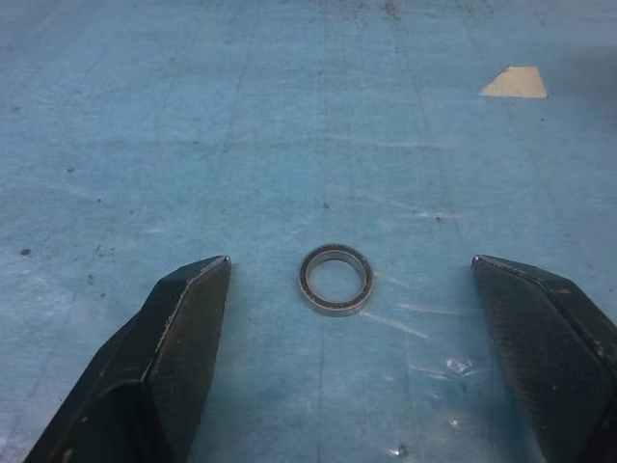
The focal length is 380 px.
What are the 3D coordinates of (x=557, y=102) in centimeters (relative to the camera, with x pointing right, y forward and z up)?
(10.8, 16.5, 5.8)

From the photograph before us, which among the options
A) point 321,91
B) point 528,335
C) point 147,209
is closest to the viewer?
point 528,335

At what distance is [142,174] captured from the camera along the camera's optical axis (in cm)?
13.6

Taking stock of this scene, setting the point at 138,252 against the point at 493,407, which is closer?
the point at 493,407

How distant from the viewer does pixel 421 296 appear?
107 millimetres

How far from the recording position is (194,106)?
161mm

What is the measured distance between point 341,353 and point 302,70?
138mm

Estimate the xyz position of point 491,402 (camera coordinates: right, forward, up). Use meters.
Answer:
(0.043, 0.090, -0.040)

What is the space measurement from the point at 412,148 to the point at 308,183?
0.044 meters

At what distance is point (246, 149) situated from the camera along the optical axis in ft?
0.479

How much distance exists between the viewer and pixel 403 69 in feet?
0.597

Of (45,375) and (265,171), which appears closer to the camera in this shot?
(45,375)

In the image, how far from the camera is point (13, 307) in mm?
104

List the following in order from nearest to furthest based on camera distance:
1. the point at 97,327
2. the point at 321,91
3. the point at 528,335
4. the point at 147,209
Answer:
the point at 528,335, the point at 97,327, the point at 147,209, the point at 321,91

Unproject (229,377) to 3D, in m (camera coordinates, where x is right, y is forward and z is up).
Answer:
(-0.020, 0.093, -0.035)

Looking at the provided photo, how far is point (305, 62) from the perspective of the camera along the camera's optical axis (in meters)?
0.186

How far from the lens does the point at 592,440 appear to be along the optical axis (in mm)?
61

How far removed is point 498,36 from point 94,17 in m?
0.228

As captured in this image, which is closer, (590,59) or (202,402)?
(202,402)

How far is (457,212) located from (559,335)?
0.208 feet

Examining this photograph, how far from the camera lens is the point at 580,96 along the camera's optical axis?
0.168 meters

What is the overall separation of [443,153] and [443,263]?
0.167 ft
